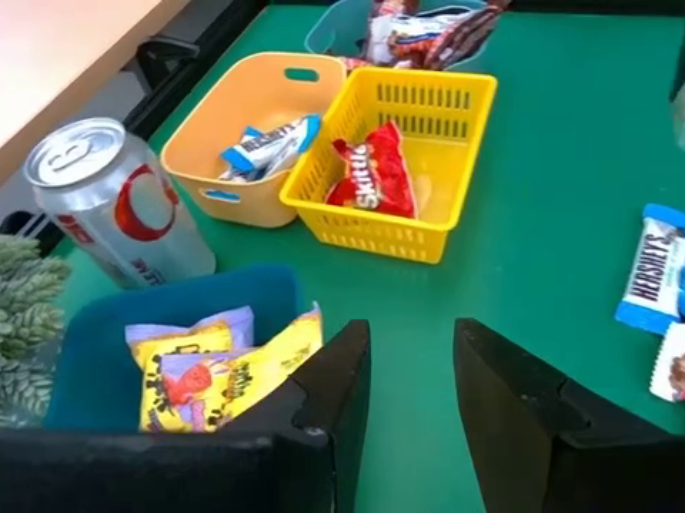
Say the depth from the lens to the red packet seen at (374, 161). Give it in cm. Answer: 33.9 centimeters
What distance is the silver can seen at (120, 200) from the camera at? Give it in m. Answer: 0.245 meters
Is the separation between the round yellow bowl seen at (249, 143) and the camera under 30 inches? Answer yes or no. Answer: yes
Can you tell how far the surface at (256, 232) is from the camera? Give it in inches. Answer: 14.1 inches
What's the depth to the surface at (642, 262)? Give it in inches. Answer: 11.0 inches
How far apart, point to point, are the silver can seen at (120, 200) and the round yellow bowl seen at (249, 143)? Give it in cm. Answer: 16.1 centimeters
